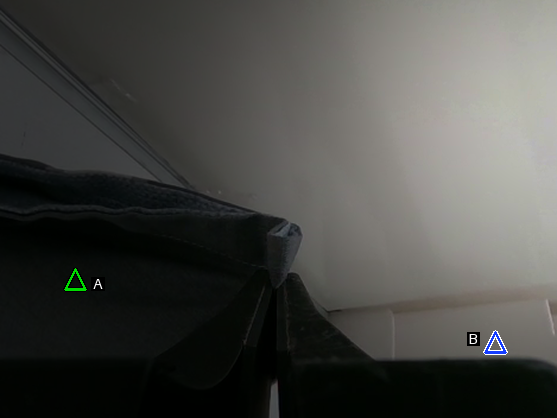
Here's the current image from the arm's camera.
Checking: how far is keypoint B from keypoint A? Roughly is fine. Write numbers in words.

Nine hundred eighty-one millimetres.

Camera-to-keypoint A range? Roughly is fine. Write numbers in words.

One hundred seventy-eight millimetres.

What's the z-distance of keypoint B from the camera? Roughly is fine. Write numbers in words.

Nine hundred fifty-six millimetres.

